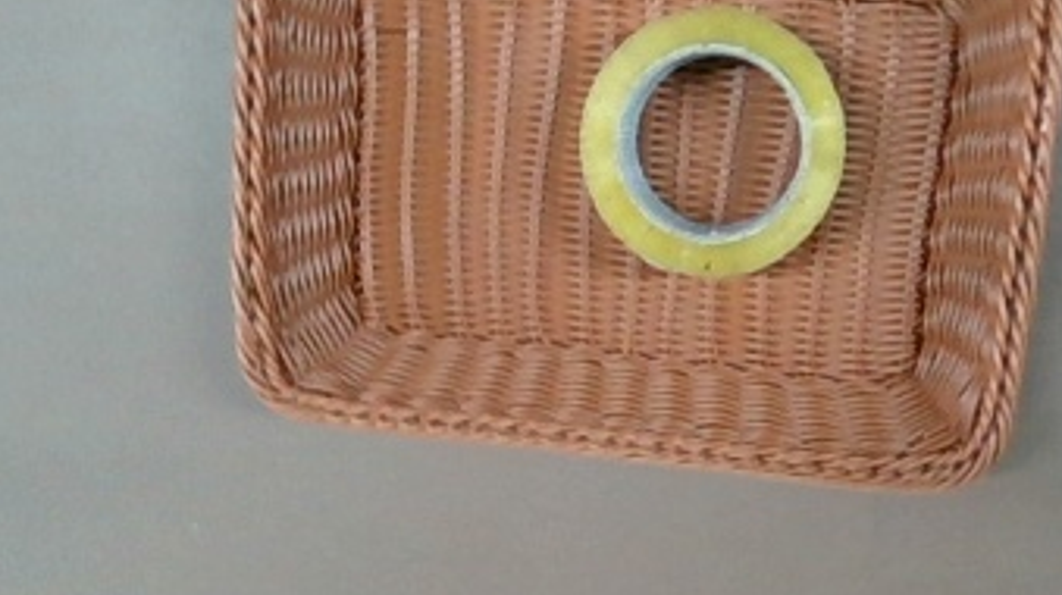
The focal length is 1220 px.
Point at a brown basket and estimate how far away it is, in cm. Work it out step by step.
Location: (437, 4)
Endpoints: (236, 134), (1045, 200)
Size in the image = sqrt((1045 - 236)^2 + (200 - 134)^2) = 812 px
Physical size ≈ 34.5 cm
Depth = focal length * physical size / size in the image = 1220 * 34.5 / 812 = 51.8 cm
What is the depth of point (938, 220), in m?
0.56
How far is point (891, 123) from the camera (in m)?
0.55
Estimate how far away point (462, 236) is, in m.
0.58
